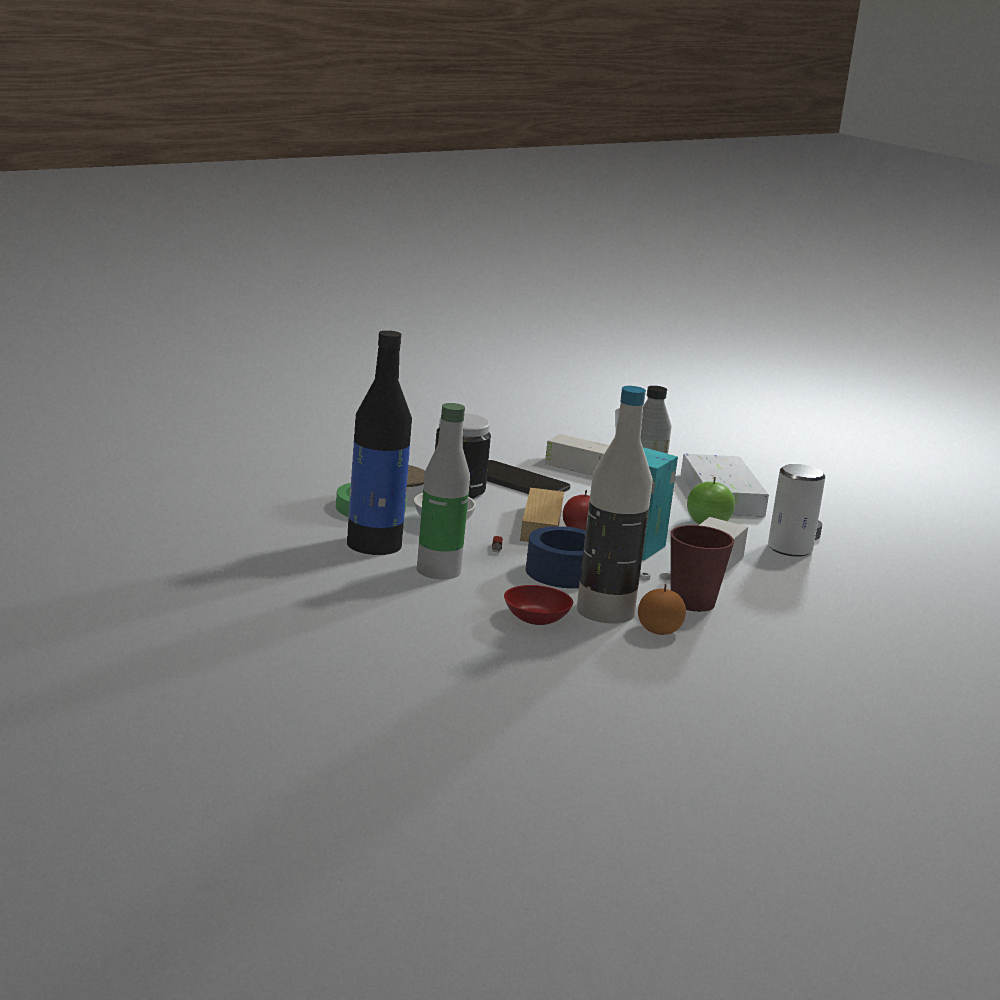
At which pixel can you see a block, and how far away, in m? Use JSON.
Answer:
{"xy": [541, 511], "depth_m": 2.422}

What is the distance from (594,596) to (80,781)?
73.4 cm

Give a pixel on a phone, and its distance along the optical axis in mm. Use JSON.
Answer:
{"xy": [522, 478], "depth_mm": 2617}

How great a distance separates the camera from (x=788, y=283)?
4222 millimetres

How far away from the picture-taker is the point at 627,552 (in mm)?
2118

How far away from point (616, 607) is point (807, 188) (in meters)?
3.870

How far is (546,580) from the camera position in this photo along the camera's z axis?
2.247 m

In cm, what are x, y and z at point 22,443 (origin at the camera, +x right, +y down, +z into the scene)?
(-73.0, -8.6, 257.3)

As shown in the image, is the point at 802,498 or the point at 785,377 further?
the point at 785,377

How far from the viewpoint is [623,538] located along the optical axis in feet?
6.920

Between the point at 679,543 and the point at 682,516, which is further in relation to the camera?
the point at 682,516

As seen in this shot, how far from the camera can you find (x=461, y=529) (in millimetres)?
2221

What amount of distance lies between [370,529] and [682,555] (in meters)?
0.423

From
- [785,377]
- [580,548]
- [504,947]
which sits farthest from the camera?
[785,377]

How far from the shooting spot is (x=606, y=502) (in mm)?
2098

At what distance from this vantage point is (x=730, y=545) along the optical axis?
2.187 metres

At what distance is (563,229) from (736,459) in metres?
2.019

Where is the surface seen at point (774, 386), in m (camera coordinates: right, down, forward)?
(0.537, -0.222, 3.295)

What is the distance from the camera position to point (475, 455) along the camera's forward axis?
2.502 meters
